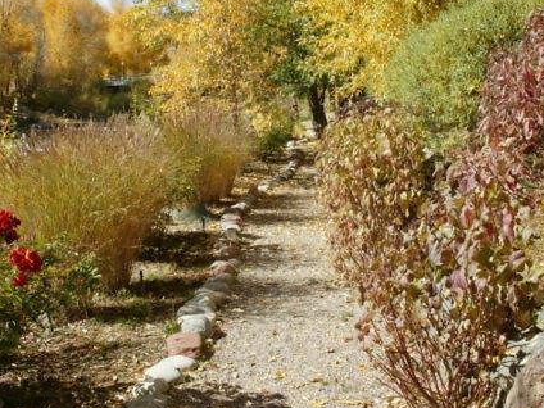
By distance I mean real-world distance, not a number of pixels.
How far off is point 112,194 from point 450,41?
3312 mm

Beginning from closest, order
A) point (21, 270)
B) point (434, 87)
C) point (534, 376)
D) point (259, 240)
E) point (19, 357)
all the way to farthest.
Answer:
point (534, 376) < point (21, 270) < point (19, 357) < point (434, 87) < point (259, 240)

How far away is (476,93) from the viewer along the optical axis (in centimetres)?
665

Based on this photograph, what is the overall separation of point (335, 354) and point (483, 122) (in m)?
1.77

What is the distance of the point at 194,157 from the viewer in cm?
959

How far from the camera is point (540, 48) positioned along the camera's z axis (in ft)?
15.5

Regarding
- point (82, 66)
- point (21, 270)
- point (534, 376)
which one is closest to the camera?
point (534, 376)

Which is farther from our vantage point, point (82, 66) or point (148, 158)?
point (82, 66)

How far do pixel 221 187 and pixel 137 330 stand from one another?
5.27 m

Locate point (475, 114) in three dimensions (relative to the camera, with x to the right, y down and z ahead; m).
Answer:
(1.76, -0.78, 6.61)

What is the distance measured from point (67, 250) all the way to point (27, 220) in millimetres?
1309

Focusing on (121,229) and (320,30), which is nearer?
(121,229)

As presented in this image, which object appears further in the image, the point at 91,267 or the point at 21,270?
the point at 91,267

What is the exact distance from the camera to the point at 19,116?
101 ft

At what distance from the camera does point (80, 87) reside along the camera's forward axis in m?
37.7

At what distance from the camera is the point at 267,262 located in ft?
24.6

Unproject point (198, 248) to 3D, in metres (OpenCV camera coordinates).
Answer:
(-0.80, 0.46, 8.17)

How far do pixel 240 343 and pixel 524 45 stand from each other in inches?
112

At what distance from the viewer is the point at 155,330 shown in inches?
220

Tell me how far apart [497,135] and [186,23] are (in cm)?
1053

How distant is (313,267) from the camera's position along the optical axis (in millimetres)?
7232

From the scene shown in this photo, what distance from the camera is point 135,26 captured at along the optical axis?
1601 centimetres

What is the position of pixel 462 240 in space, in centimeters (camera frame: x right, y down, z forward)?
(88, 16, 357)
